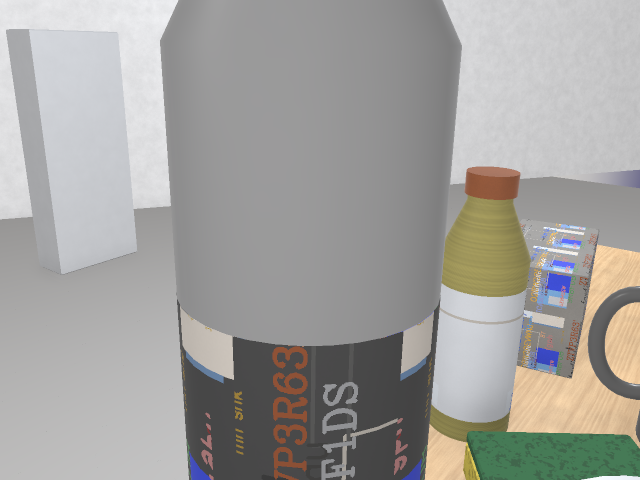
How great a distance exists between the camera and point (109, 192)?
2.607 m

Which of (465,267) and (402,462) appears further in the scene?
(465,267)

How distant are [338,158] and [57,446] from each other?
154.6cm

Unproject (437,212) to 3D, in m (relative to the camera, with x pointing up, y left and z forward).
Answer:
(0.008, -0.033, 0.166)

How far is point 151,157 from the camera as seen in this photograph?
347.2 centimetres

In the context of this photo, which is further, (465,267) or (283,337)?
(465,267)

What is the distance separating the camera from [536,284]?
0.427 metres

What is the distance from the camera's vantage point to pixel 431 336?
0.182 m

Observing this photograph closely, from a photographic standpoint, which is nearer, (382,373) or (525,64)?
(382,373)

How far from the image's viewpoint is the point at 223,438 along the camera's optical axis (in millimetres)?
176

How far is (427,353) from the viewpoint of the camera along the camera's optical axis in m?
0.181

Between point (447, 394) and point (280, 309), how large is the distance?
0.236 meters

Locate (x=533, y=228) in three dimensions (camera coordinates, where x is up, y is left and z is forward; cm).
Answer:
(1.0, -18.9, 51.8)

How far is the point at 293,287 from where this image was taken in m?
0.152

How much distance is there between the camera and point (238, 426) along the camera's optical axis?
0.171 m

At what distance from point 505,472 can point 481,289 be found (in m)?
0.096
